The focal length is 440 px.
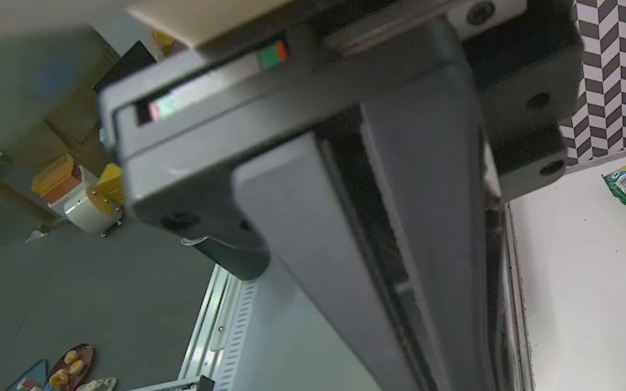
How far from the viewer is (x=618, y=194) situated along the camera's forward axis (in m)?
0.52

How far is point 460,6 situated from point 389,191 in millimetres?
41

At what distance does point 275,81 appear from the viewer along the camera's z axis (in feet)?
0.32

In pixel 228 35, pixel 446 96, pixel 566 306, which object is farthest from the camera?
pixel 566 306

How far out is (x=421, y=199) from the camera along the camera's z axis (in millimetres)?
83

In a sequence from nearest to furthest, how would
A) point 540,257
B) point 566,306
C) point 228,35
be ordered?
point 228,35 < point 566,306 < point 540,257

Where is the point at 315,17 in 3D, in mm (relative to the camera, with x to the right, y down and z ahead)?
(2, -32, 99)

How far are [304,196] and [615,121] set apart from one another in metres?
0.63

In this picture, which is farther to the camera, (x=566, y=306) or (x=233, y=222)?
(x=566, y=306)

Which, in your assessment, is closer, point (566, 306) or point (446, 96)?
point (446, 96)

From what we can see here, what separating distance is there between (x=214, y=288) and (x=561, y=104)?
833mm

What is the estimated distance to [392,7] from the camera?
95mm

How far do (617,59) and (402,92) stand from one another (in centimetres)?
57.3

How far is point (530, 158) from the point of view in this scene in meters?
0.12

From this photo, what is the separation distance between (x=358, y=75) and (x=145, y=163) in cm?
4.8

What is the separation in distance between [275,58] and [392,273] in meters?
0.05

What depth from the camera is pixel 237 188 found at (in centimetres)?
9.7

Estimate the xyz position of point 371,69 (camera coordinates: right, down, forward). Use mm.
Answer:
(12, -22, 89)

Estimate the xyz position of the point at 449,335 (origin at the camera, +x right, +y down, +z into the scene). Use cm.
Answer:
(2.6, 2.5, 8.0)

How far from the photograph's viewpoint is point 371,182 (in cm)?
9.4

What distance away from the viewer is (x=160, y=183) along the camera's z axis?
0.344 ft

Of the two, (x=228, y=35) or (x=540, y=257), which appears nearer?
(x=228, y=35)

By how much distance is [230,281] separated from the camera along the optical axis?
0.87 meters
